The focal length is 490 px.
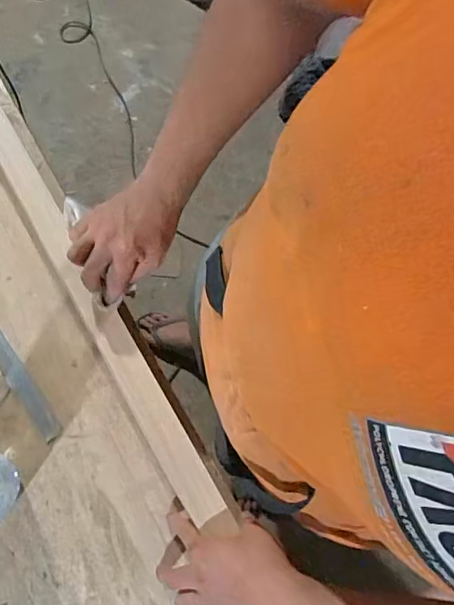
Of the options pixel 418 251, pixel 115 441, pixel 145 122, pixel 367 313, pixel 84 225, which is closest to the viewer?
pixel 418 251

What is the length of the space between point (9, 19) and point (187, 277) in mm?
1253

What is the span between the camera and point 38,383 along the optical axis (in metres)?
0.598

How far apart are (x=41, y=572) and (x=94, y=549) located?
0.067m

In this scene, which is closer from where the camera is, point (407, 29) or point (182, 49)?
point (407, 29)

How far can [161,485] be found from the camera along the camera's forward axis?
59.0 centimetres

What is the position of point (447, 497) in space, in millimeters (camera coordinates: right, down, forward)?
(86, 82, 226)

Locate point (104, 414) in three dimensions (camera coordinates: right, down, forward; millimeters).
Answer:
(-167, 145, 606)

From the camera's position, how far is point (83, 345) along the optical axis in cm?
63.6

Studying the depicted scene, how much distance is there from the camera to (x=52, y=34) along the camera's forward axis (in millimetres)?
1753

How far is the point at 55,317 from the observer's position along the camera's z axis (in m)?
0.635

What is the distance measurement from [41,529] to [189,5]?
1.877 metres

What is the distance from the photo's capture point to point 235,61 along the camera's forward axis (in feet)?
1.434

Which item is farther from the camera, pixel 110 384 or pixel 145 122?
pixel 145 122

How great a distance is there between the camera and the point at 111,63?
1747 mm

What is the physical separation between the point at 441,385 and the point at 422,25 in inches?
5.48

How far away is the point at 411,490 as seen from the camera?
0.238 meters

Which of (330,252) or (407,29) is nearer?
(407,29)

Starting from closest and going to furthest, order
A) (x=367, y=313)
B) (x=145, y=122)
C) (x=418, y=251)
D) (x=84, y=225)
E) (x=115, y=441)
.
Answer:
1. (x=418, y=251)
2. (x=367, y=313)
3. (x=84, y=225)
4. (x=115, y=441)
5. (x=145, y=122)

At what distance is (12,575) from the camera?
0.530 meters

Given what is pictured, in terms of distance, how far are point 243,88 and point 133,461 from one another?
1.432ft

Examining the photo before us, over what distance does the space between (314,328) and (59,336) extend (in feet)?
1.459

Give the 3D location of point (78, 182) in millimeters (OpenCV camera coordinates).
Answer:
(-523, -407, 1583)
